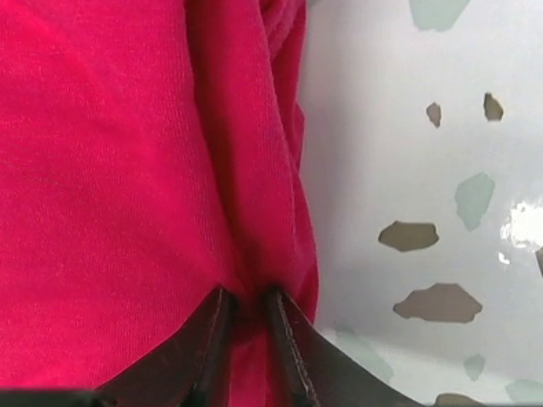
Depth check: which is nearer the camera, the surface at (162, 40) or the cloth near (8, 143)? surface at (162, 40)
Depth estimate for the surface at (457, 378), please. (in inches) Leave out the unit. 5.7
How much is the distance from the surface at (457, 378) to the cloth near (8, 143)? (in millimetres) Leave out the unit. 135
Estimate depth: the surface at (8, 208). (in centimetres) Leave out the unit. 14.5
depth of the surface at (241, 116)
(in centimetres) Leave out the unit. 12.3
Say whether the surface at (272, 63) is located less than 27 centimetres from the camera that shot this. yes
